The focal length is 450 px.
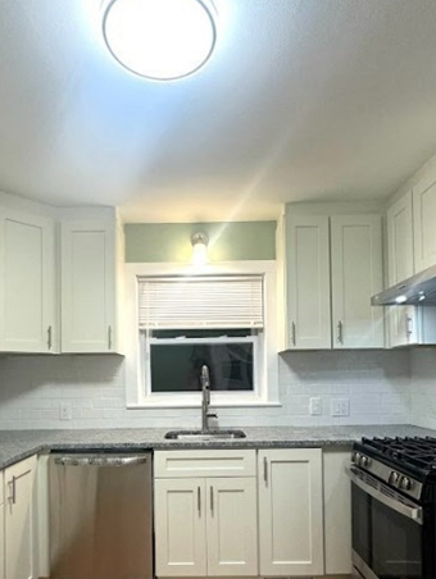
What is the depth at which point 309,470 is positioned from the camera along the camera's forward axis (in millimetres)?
2420

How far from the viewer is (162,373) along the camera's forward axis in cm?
320

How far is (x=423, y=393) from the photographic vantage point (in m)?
2.86

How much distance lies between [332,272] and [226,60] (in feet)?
5.24

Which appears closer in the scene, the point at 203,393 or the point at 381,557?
the point at 381,557

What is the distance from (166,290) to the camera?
3241mm

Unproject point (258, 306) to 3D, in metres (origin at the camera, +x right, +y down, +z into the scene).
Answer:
(0.29, 0.15, 3.24)

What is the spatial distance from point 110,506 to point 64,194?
187cm

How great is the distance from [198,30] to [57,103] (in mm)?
716

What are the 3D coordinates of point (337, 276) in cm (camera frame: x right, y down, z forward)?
(76, -6, 295)

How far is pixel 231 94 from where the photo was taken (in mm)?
1880

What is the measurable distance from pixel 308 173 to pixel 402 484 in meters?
1.68

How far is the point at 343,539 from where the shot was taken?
92.7 inches

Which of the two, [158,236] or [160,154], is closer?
[160,154]

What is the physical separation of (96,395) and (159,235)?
4.01 ft

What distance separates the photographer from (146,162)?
242 cm

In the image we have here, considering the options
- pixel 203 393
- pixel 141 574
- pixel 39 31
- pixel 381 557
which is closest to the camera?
pixel 39 31

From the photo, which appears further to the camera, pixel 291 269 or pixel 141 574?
pixel 291 269

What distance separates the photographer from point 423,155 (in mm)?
2459

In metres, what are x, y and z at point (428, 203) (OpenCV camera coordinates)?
(1.07, -0.42, 2.45)

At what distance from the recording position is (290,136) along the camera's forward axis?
2.23 meters

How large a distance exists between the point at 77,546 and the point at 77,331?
131cm

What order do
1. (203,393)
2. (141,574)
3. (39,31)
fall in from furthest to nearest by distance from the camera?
(203,393)
(141,574)
(39,31)
